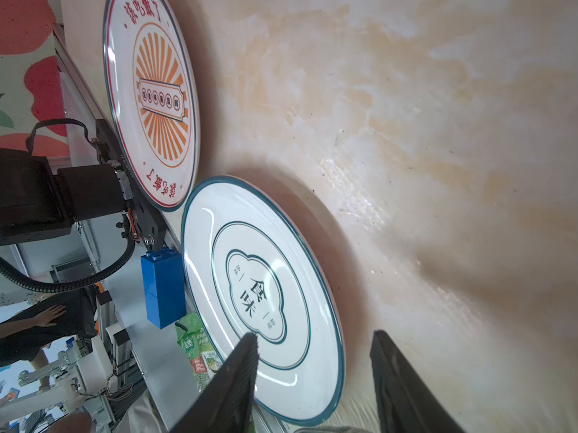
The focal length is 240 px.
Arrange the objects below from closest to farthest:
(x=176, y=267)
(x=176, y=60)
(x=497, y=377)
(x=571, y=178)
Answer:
(x=571, y=178) → (x=497, y=377) → (x=176, y=60) → (x=176, y=267)

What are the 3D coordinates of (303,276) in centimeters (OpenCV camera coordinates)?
(1.0, 3.5, 15.1)

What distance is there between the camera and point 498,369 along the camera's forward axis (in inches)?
3.76

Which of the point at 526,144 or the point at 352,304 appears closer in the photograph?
the point at 526,144

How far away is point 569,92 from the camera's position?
63mm

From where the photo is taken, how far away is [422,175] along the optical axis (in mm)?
97

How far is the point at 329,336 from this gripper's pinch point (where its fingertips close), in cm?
5.2

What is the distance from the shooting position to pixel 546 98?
2.61 inches

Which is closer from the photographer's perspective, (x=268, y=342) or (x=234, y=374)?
(x=234, y=374)

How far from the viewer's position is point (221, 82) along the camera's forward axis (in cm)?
17.4

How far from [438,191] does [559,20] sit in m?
0.058

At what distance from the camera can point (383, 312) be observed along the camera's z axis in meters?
0.128

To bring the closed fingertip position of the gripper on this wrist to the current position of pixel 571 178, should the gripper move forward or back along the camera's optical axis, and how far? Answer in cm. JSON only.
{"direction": "back", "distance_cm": 2.9}

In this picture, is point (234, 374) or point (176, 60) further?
point (176, 60)

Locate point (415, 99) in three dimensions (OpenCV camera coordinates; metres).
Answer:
(0.052, -0.045, 0.092)

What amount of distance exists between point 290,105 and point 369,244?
3.33 inches

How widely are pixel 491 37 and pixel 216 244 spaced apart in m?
0.214

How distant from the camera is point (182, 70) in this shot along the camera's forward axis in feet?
0.643

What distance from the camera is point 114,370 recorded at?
0.806 metres

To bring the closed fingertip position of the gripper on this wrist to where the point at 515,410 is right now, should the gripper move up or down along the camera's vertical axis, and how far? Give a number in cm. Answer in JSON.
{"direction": "down", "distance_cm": 3.0}

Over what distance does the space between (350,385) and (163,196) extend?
0.233m

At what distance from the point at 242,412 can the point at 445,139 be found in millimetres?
117

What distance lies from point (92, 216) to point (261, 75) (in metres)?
0.297

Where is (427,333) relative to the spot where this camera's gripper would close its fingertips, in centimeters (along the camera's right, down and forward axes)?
(5.9, 0.7, 1.8)

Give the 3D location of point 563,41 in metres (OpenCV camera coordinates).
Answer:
(0.081, -0.048, 0.061)

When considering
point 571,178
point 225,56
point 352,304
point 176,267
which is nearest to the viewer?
point 571,178

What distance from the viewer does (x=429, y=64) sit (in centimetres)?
8.6
